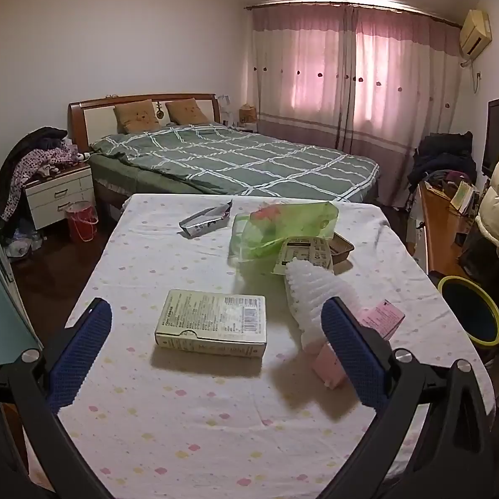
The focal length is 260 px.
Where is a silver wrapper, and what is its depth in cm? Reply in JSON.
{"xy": [207, 219], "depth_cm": 50.4}
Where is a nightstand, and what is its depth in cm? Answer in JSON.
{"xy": [58, 197], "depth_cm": 172.4}
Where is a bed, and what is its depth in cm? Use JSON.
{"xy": [236, 160], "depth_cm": 173.4}
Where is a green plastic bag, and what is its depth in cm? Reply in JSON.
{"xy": [278, 227], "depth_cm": 33.7}
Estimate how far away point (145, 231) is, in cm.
48.8
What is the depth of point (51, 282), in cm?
140.7
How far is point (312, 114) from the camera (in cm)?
293.6
